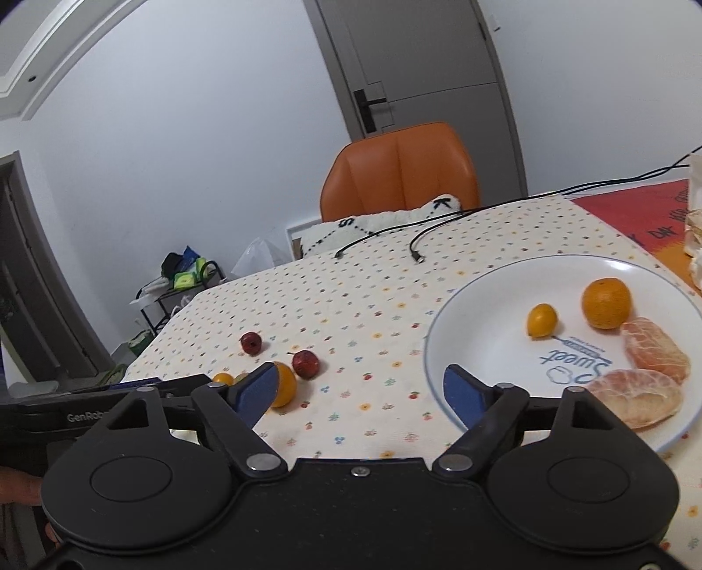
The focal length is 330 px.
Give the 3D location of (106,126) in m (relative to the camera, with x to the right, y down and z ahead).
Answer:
(-1.707, -1.101, 1.490)

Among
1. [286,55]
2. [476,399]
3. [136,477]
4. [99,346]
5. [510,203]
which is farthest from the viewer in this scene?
[99,346]

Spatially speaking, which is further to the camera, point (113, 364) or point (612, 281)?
point (113, 364)

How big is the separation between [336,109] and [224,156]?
67.6 cm

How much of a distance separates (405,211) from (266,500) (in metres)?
0.864

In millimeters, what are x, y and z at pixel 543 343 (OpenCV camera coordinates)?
(139, 41, 220)

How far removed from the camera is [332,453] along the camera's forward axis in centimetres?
20.4

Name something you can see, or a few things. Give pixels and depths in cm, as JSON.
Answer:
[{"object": "round white plate", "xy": [474, 307], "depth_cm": 25.1}]

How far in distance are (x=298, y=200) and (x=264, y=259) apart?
1.269ft

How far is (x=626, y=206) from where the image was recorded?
0.379m

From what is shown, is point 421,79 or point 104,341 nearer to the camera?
point 421,79

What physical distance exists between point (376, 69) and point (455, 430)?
1.697 m

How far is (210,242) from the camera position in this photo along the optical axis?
187.5 centimetres

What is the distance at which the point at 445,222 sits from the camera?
1.692 ft

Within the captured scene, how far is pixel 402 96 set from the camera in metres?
1.450

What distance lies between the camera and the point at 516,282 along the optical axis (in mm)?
259

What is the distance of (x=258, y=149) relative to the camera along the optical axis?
5.300ft

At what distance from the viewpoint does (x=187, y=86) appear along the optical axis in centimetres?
142.2
